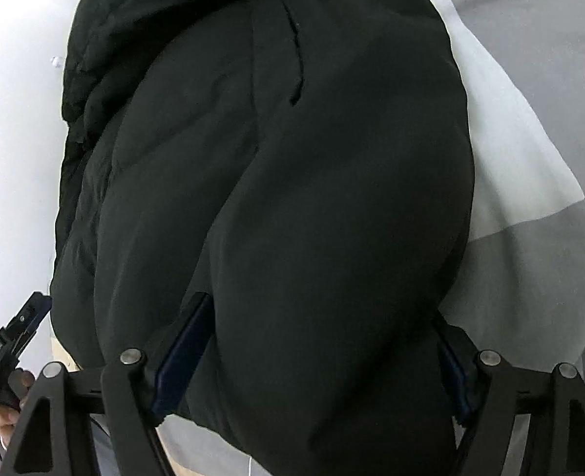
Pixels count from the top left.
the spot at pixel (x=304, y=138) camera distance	9.6 cm
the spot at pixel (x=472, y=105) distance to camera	9.6 cm
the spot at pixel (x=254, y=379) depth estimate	8.1 cm
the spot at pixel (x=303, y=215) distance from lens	8.8 cm
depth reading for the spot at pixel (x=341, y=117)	9.4 cm
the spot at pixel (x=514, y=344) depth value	8.0 cm
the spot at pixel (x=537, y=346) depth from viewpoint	7.3 cm
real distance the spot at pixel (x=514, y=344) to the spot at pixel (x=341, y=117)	10.1 cm
